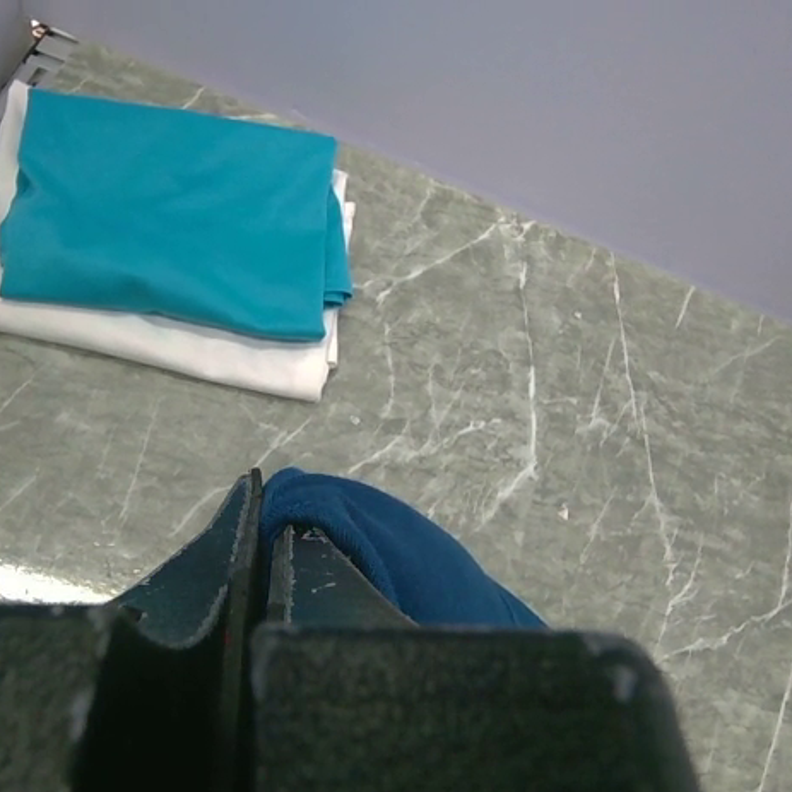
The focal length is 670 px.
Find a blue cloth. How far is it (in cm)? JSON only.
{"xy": [166, 212], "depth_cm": 47.2}
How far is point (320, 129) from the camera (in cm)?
61.8
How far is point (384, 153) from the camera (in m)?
0.623
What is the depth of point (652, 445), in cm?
56.2
